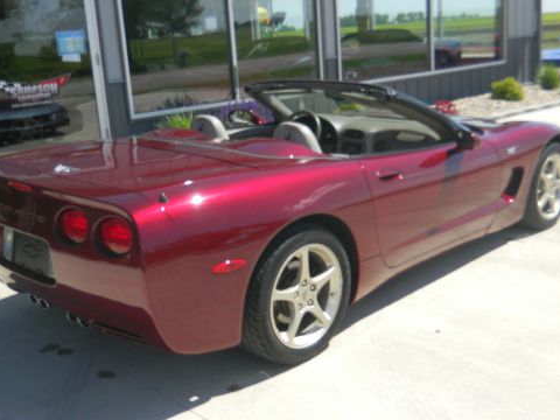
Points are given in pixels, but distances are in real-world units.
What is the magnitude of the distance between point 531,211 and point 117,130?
16.3ft

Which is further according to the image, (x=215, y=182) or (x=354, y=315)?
(x=354, y=315)

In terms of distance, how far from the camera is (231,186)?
3.02 meters

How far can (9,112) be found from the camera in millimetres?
7515

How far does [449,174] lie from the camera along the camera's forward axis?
407 centimetres

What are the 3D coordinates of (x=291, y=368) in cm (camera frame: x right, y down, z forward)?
(5, 74, 333)

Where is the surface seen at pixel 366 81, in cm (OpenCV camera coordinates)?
(134, -199, 1094)

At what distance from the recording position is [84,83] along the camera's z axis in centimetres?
796

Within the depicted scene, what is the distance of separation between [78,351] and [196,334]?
102 centimetres

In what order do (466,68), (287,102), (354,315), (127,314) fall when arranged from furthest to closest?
(466,68), (287,102), (354,315), (127,314)

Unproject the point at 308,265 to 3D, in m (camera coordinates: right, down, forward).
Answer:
(0.13, 0.26, 3.32)

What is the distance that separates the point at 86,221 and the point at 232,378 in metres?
1.00

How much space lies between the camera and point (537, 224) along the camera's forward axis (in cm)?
516

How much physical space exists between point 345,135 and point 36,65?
4553 mm

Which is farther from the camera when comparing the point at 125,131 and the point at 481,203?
the point at 125,131

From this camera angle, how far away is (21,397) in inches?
125

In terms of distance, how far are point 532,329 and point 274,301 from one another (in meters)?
1.39

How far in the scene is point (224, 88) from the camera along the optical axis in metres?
9.34

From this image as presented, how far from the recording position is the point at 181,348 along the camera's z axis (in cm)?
286

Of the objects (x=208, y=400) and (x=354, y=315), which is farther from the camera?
(x=354, y=315)

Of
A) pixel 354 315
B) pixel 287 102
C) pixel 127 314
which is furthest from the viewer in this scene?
pixel 287 102

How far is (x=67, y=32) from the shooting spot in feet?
25.5

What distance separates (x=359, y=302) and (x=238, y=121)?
161cm
